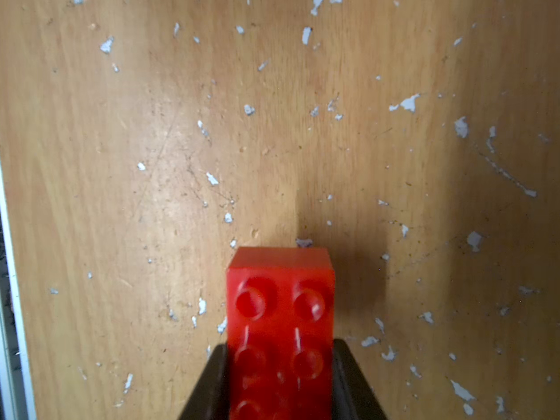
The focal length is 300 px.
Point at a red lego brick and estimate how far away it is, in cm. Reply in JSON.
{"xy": [280, 283], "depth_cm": 8.0}
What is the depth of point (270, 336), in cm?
8.0
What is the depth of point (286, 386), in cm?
8.0
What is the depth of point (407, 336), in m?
0.147
